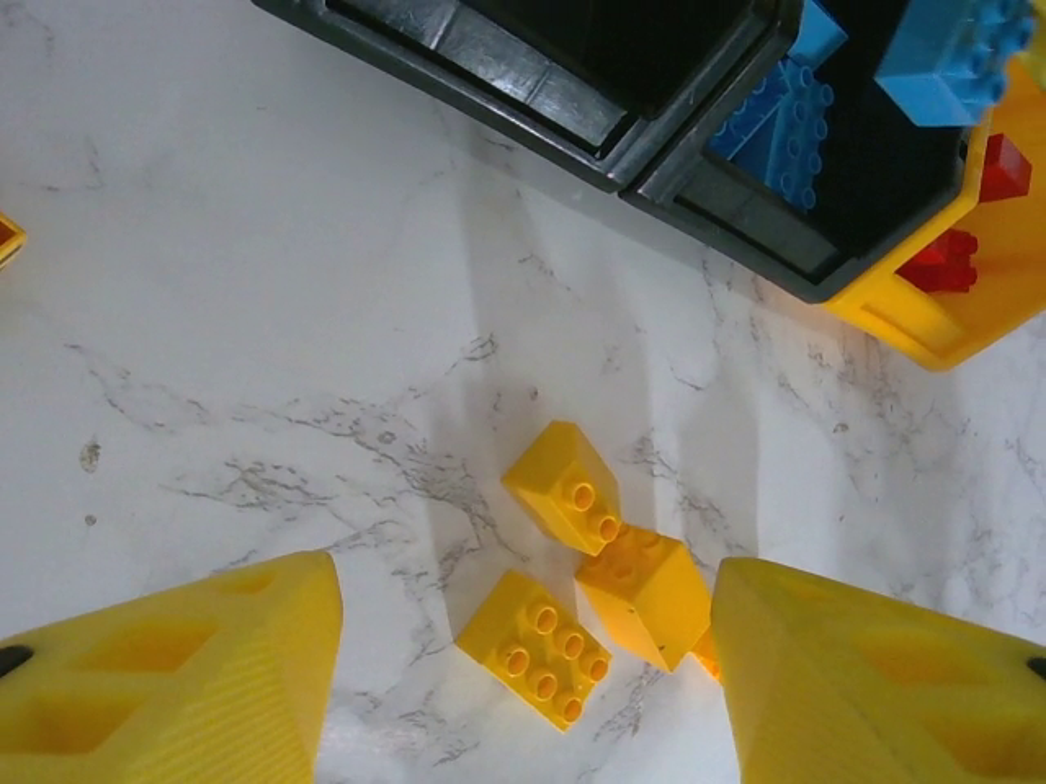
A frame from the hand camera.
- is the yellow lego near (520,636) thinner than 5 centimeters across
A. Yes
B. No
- A. Yes
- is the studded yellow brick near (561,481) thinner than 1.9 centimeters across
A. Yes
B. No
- B. No
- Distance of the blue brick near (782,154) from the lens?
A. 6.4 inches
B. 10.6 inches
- B. 10.6 inches
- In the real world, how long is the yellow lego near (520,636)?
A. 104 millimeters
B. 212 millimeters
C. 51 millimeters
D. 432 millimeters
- C. 51 millimeters
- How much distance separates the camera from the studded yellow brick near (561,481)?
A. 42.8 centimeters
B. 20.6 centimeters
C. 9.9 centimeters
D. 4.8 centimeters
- B. 20.6 centimeters
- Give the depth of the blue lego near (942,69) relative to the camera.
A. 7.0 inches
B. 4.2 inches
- A. 7.0 inches
